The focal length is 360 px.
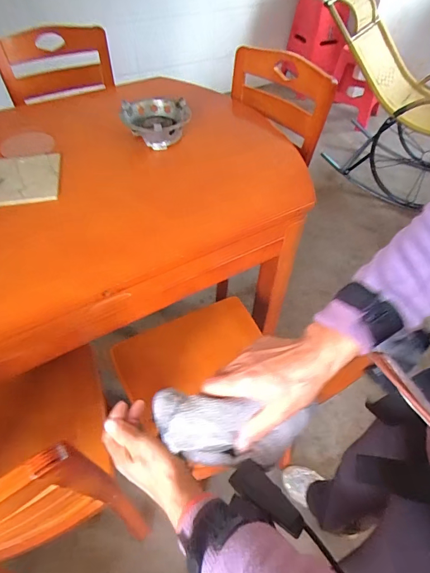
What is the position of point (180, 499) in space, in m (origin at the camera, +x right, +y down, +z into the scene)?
(-0.031, 0.192, 0.324)

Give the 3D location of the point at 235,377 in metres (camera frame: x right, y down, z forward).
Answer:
(0.021, 0.092, 0.364)

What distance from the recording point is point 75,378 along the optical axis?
93.8cm

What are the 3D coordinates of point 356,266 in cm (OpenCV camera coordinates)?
(74.8, -10.8, 190.5)

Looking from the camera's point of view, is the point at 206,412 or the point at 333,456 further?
the point at 333,456

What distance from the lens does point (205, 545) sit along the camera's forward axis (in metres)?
0.28

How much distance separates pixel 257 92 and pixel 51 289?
40.88 inches

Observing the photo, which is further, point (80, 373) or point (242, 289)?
point (242, 289)

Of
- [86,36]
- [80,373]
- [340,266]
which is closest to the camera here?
[80,373]

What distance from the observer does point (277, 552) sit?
0.26 m

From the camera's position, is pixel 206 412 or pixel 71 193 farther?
pixel 71 193

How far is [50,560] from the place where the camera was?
1033 millimetres

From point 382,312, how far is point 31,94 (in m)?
1.64

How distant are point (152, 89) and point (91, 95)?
0.737 feet

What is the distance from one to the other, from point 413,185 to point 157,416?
2.33 meters

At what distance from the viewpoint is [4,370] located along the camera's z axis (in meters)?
0.75

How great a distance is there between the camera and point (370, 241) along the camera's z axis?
6.516 feet

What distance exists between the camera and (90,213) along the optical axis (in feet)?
2.80

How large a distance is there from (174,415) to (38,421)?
28.41 inches

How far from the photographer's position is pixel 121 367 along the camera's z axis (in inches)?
35.04

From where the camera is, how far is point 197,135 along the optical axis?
3.507 feet

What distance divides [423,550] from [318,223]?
176.3 cm

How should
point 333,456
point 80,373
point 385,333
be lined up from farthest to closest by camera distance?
point 333,456 > point 80,373 > point 385,333
